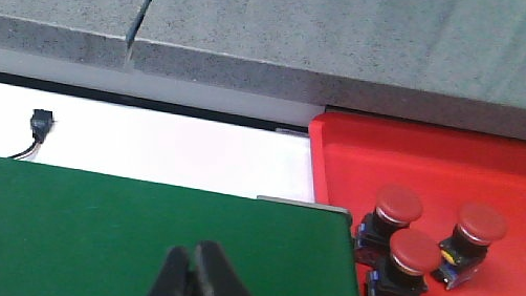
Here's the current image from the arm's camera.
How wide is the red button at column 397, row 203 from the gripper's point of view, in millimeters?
35 millimeters
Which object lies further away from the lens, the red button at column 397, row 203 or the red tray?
The red tray
